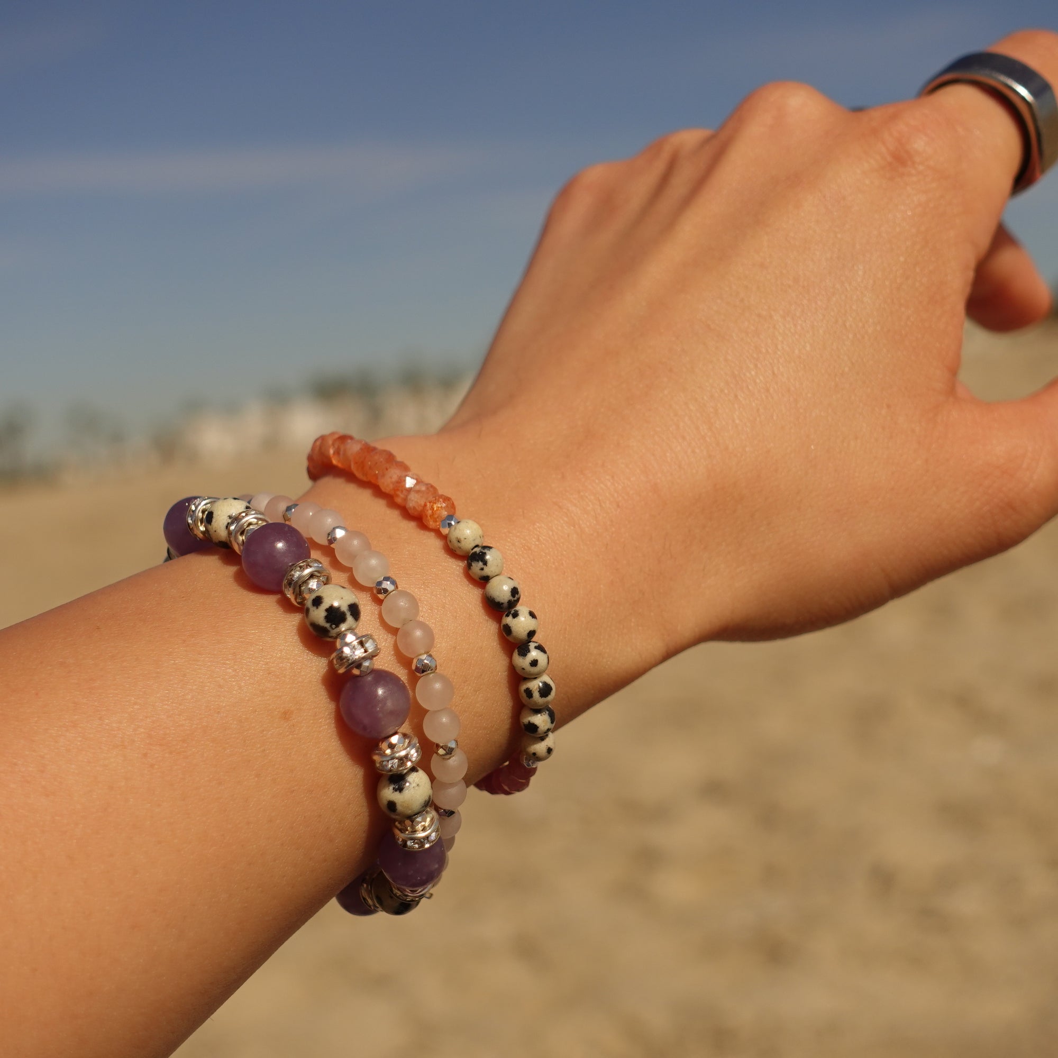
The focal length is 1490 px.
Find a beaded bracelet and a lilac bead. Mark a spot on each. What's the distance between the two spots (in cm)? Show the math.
Beaded bracelet: pixel (359, 709), depth: about 20.9 cm
Lilac bead: pixel (272, 553), depth: about 21.6 cm
Gap in the image plane: about 2.6 cm
Depth gap = 21.6 - 20.9 = 0.7 cm
Total distance = sqrt(gap in the image plane^2 + depth gap^2) = sqrt(2.6^2 + 0.7^2) = 2.7 cm
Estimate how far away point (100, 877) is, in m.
0.193
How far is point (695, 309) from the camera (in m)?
0.266
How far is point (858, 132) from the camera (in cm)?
27.3
